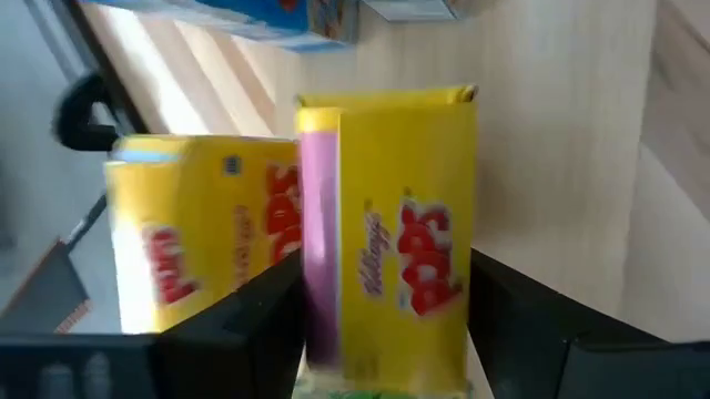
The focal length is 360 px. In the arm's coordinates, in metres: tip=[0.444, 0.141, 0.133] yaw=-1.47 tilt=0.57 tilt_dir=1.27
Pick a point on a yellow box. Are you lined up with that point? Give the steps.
Yellow box: pixel (388, 143)
Where the gripper would land: (390, 264)
Error right in the image ≈ 0.013 m
Error up in the image ≈ 0.035 m
Image right, in the arm's axes = (cos(yaw), sin(yaw)) = (cos(-1.47), sin(-1.47)) = (0.101, -0.995)
Image up, in the arm's axes = (-sin(yaw), cos(yaw)) = (0.995, 0.101)
Move = error right * image right + error up * image up = 0.013 * (0.101, -0.995) + 0.035 * (0.995, 0.101) = (0.036, -0.009) m
New position = tip + move = (0.444, 0.141) + (0.036, -0.009) = (0.480, 0.132) m
Distance to move = sqrt(0.036^2 + (-0.009)^2) = 0.037 m
Lined up (within 0.02 m)? 0.037 >= 0.02, so no
